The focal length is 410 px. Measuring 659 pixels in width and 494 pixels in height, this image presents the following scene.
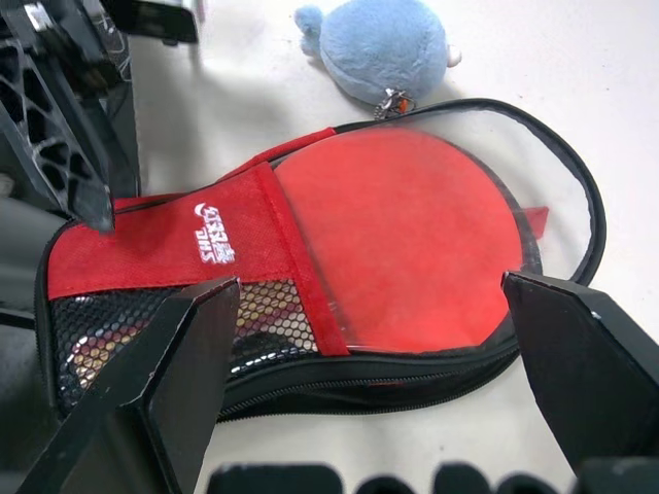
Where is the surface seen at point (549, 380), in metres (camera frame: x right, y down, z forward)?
(0.045, 0.027, 0.082)

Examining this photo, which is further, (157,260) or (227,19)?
(227,19)

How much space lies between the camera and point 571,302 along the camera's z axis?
75mm

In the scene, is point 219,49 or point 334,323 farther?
point 219,49

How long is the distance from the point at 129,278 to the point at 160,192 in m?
0.07

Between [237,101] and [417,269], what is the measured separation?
0.16m

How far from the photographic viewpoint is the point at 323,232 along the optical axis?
0.20 m

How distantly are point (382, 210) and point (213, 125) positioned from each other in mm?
125

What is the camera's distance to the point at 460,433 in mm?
209

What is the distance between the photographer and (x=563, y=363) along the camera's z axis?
77mm

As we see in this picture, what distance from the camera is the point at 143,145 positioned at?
0.24m

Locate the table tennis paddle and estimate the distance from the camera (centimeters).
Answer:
(402, 237), 20.8 centimeters

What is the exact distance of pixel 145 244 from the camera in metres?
0.19

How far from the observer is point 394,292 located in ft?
0.65

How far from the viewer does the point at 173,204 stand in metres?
0.20

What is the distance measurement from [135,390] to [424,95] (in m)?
0.24

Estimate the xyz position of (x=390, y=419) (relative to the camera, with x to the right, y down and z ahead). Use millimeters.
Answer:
(34, 88, 207)

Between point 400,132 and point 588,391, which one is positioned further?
point 400,132
